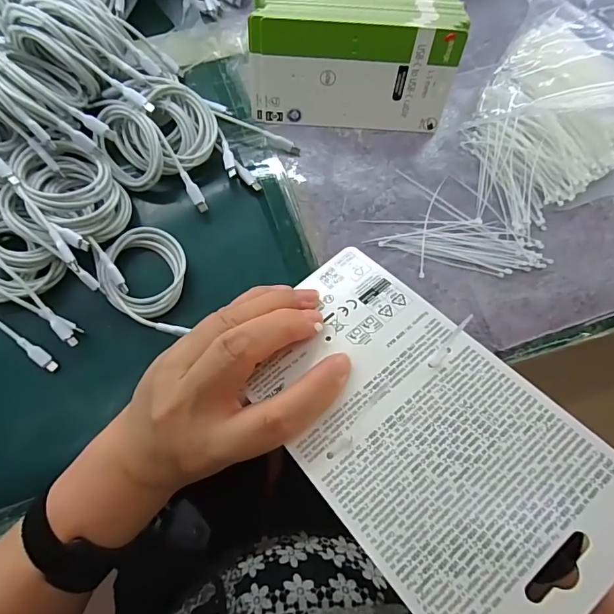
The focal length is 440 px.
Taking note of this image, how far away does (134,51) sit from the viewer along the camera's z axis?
40.6 centimetres

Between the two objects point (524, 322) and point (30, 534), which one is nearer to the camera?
point (30, 534)

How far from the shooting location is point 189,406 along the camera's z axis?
7.78 inches

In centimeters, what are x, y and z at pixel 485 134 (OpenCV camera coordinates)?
(18.0, -17.6, 44.3)

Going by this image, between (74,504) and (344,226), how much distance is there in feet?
1.016

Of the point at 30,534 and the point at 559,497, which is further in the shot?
the point at 30,534

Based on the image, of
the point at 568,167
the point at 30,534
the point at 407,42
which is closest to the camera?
the point at 30,534

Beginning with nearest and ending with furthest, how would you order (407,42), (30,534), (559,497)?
(559,497) < (30,534) < (407,42)

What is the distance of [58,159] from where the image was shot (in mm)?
397

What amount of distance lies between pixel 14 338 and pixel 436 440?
363 mm

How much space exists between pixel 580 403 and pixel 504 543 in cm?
252.4

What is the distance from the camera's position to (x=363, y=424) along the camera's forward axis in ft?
0.660

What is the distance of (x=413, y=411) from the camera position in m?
0.200

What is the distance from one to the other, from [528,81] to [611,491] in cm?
41.5

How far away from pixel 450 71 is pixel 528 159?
0.116 metres

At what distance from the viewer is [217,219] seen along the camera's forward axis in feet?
1.421

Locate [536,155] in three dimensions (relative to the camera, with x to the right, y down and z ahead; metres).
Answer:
(0.224, -0.150, 0.432)

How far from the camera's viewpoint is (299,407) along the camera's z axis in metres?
0.194

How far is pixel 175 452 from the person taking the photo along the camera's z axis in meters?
0.201

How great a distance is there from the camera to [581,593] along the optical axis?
0.523ft

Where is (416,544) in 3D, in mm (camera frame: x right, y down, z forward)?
(42, 92, 175)

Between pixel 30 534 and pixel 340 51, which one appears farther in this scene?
pixel 340 51

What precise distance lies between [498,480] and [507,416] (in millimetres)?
27
